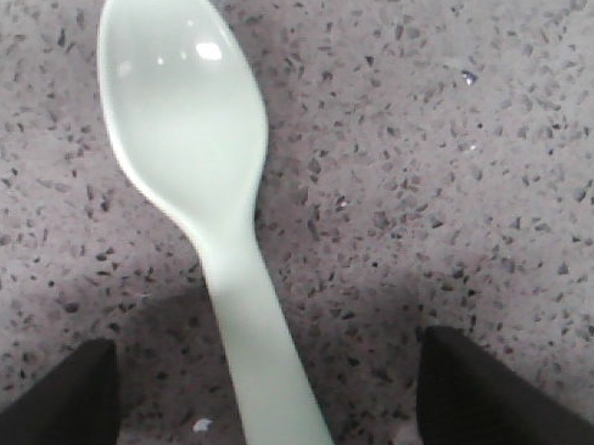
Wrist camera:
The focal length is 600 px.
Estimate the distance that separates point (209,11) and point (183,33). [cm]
About 0.8 centimeters
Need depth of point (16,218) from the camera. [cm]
About 14.1 centimeters
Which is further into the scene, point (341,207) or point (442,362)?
Point (341,207)
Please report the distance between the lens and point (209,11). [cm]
About 13.8 centimeters
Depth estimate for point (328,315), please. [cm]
About 14.7 centimeters
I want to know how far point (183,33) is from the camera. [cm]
About 13.6 centimeters
